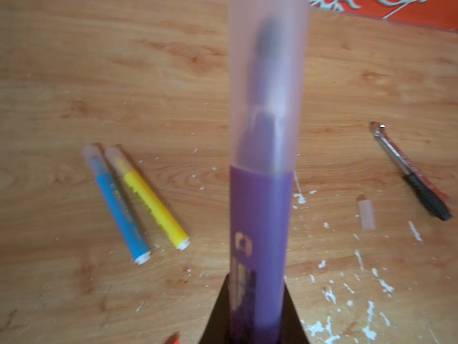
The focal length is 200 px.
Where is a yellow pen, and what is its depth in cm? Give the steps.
Pixel: (176, 234)
Opposite edges: (108, 148), (186, 246)
Size in pixels = √((186 − 108)² + (246 − 148)²) = 125 px
True size ≈ 13.9 cm
Depth = focal length × true size ÷ size in pixels = 200 × 13.9 ÷ 125 = 22.2 cm
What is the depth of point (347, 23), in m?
0.41
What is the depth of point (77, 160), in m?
0.22
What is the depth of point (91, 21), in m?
0.29
